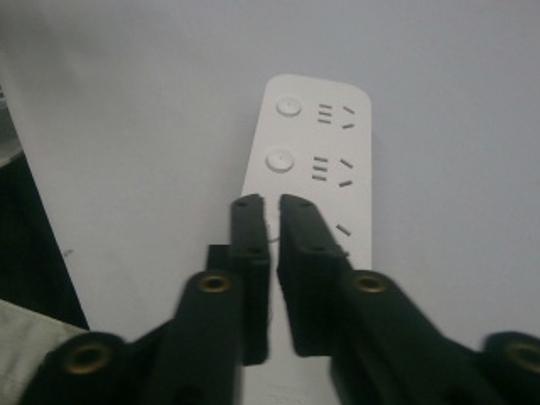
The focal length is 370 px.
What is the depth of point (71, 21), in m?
0.310
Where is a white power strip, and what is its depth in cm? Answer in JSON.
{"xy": [309, 161], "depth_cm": 20.2}
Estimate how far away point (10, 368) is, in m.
0.192
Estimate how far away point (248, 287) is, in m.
0.071
